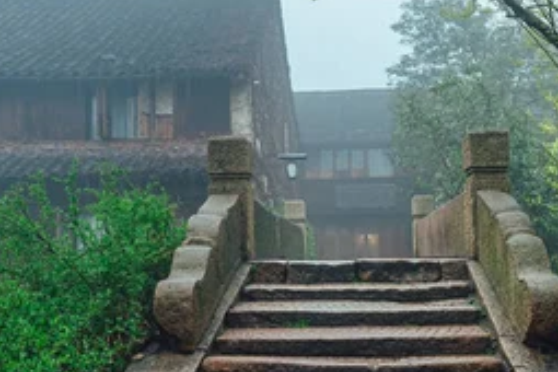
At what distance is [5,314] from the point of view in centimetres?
357

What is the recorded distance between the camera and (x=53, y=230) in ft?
19.2

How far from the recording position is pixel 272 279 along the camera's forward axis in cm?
681

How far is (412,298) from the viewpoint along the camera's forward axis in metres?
6.28

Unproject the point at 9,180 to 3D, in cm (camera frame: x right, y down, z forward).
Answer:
(-562, -11, 1695)

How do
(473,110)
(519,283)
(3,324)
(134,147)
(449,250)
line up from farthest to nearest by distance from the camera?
(473,110), (134,147), (449,250), (519,283), (3,324)

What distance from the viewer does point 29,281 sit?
17.2 feet

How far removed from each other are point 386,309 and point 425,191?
1732cm

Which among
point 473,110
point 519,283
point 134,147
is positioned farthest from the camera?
point 473,110

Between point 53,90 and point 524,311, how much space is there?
15.1 m

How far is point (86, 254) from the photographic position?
541 centimetres

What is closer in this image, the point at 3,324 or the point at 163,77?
the point at 3,324

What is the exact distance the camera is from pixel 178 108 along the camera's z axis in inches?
711

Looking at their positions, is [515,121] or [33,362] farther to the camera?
[515,121]

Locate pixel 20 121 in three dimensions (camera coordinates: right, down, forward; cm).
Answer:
(-578, -144, 1817)

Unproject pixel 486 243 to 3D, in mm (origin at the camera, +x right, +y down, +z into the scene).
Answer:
(1658, 463, 6294)

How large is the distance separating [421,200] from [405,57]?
1703cm

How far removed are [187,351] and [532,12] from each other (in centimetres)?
339

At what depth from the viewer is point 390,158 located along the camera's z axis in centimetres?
2766

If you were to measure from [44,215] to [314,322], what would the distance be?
6.70 feet

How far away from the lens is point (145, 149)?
17.5 m

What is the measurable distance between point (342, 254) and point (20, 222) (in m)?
24.4
